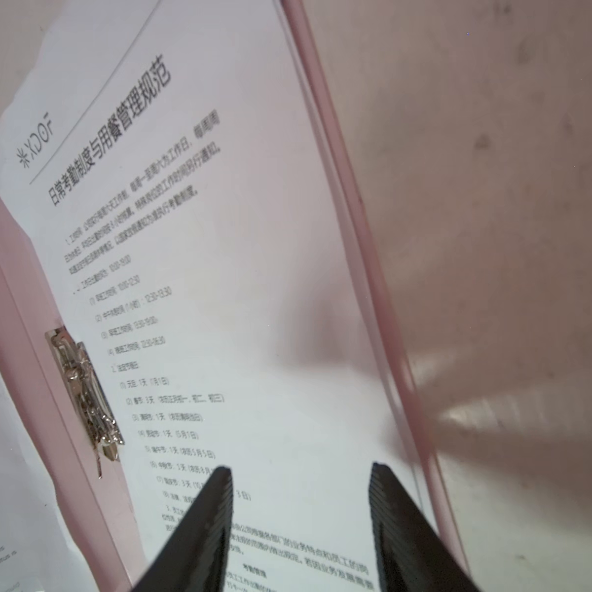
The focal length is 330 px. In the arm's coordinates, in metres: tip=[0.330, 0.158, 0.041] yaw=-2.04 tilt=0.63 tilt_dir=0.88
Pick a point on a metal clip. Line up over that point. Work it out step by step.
Metal clip: pixel (75, 366)
Going straight down, the gripper lands at: (338, 427)
Gap right in the image ≈ -0.193 m
Gap up in the image ≈ -0.039 m (as if seen from straight overhead; perspective puts the point's pixel above the landing spot)
Image right, in the arm's axes = (cos(yaw), sin(yaw)) = (cos(-2.04), sin(-2.04)) = (-0.452, -0.892)
Image up, in the arm's axes = (-sin(yaw), cos(yaw)) = (0.892, -0.452)
Move = gap right * image right + gap up * image up = -0.193 * (-0.452, -0.892) + (-0.039) * (0.892, -0.452) = (0.052, 0.190) m
Target = tip + move = (0.330, 0.158) + (0.052, 0.190) = (0.382, 0.348) m
Length of the move = sqrt(0.052^2 + 0.190^2) = 0.197 m
Lined up before moving (within 0.02 m)? 0.197 >= 0.02, so no
